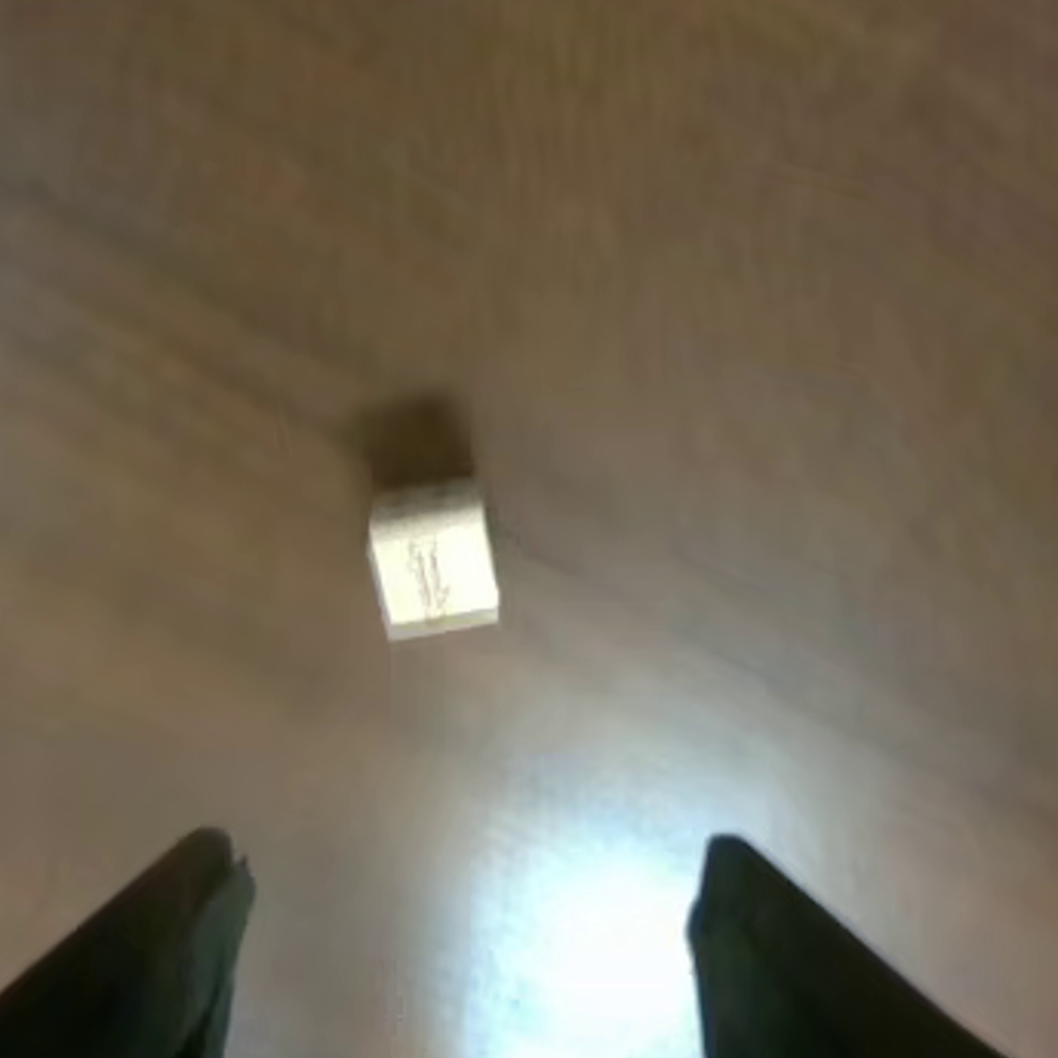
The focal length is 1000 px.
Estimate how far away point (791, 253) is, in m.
0.27
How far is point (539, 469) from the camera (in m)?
0.29
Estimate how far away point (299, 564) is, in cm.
29.3
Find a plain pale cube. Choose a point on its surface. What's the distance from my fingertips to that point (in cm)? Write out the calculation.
Where the fingertips would meet: at (459, 883), depth ≈ 9.5 cm
Plain pale cube: at (425, 524), depth ≈ 25.8 cm
Ahead = object depth − fingertip depth = 25.8 − 9.5 = 16.3 cm
Right of the fingertips ≈ -0.9 cm
Down from the fingertips ≈ -3.3 cm
Distance = √(ahead² + right² + down²) = √(16.3² + (-0.9)² + (-3.3)²) = 16.7 cm
